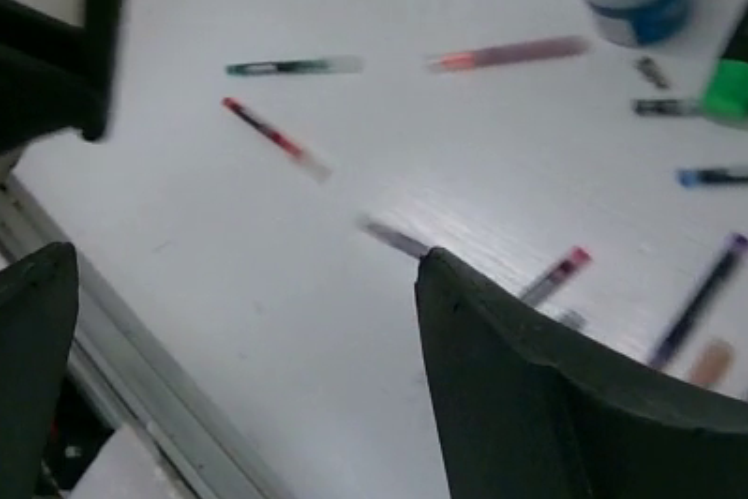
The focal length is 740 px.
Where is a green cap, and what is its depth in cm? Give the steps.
Location: (733, 89)
Opposite edges: (721, 116), (745, 63)
Size in pixels = sqrt((745 - 721)**2 + (116 - 63)**2) = 58 px
Real size ~ 3.6 cm
Depth = focal length * real size / size in pixels = 740 * 3.6 / 58 = 45.9 cm
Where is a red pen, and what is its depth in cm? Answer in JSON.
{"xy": [300, 154], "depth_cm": 62.9}
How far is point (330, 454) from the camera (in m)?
0.523
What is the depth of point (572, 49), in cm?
52.6
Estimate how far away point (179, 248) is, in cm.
66.9
